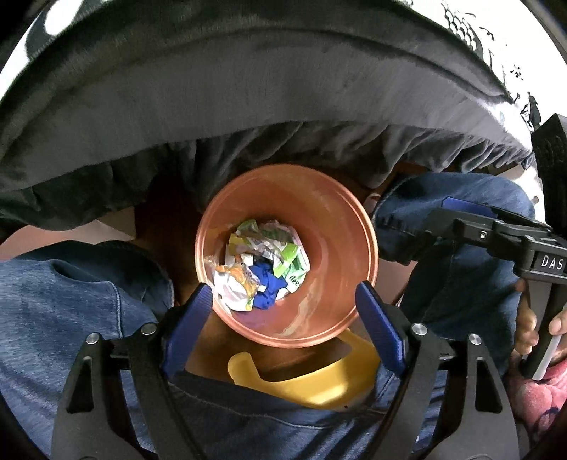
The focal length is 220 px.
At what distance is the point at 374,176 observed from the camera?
315 millimetres

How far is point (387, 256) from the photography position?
1.413ft

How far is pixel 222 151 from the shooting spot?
0.632ft

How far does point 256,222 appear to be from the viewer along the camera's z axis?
45.1 cm

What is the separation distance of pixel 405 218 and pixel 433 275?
6.40 inches

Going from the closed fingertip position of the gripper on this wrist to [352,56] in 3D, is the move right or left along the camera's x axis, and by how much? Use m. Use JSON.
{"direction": "right", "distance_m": 0.047}

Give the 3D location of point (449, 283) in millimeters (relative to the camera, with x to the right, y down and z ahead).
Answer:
(200, 65, 204)

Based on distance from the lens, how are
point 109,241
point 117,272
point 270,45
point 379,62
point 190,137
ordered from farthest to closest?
point 109,241
point 117,272
point 190,137
point 379,62
point 270,45

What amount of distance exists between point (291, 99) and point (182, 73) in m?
0.09

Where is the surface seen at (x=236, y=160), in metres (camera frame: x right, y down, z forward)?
(-0.059, -0.084, 0.250)

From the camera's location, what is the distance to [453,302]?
0.609 ft

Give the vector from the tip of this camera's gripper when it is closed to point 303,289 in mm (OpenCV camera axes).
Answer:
(41, 96, 336)

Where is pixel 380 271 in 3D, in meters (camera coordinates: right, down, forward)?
(0.285, 0.124, 0.600)

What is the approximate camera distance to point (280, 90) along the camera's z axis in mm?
141

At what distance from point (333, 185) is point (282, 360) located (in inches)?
17.27

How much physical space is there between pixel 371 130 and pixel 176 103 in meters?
0.21

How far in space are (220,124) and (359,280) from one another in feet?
0.90

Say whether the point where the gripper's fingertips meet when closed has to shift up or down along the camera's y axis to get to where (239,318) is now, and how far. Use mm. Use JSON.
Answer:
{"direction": "down", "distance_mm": 76}

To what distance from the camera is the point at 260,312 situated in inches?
15.37

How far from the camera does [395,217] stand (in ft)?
1.30

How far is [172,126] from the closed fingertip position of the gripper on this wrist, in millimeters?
149

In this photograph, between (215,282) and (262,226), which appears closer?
(215,282)

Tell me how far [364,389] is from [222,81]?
38.0 cm

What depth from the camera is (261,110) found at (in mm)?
159

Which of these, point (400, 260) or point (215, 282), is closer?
point (215, 282)

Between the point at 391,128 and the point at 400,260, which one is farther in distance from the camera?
the point at 400,260

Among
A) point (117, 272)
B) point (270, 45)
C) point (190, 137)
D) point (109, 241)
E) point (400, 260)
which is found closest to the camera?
point (270, 45)
